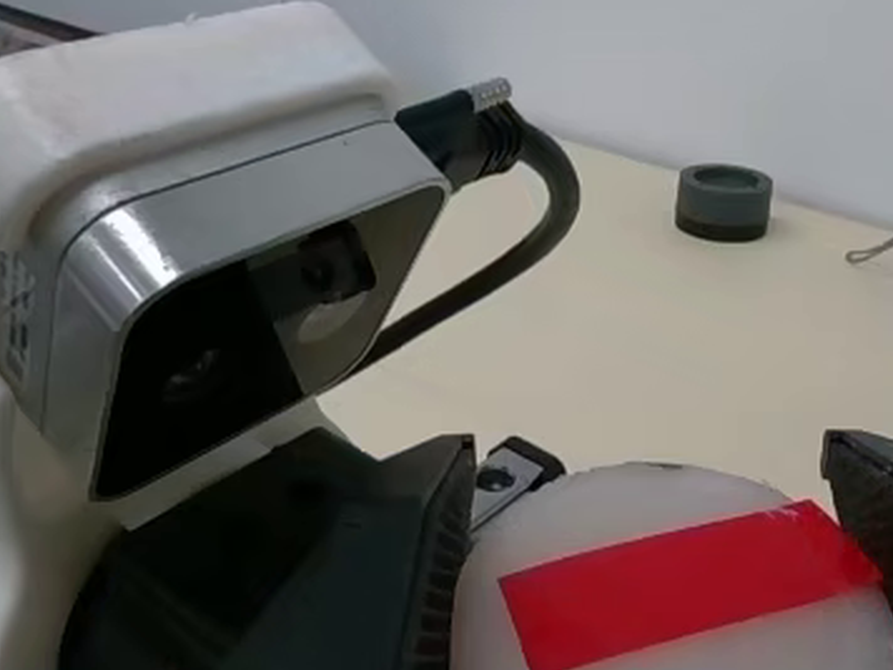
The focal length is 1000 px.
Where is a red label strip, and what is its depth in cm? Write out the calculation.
Position in the image: (603, 603)
Edges: (515, 629), (846, 536)
Size in the image = √((846 - 515)² + (629 - 536)²) = 344 px
Physical size ≈ 3.0 cm
Distance = focal length · physical size / size in the image = 1000 · 3.0 / 344 = 8.7 cm
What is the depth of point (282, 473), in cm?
15.7
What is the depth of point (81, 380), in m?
0.105
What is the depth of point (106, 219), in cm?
9.7
